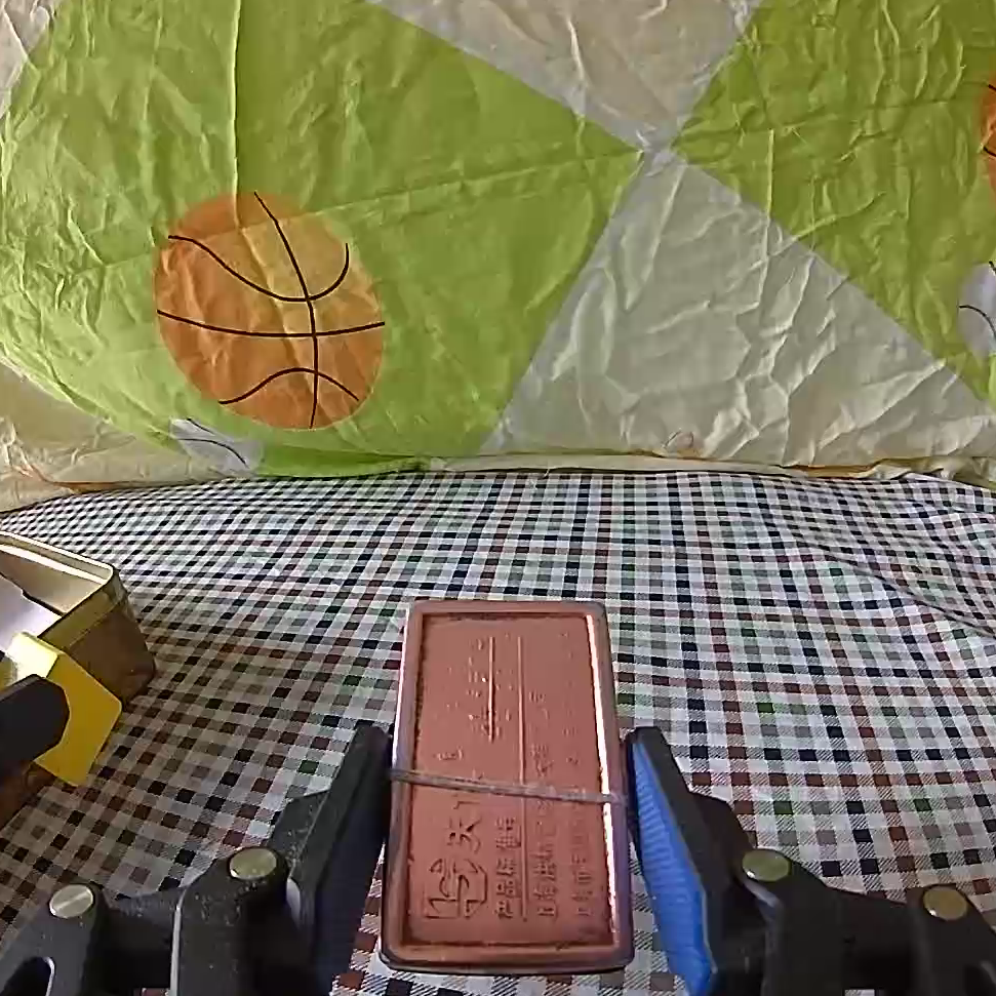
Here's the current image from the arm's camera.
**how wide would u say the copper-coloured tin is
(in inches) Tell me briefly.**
The width of the copper-coloured tin is 1.6 inches.

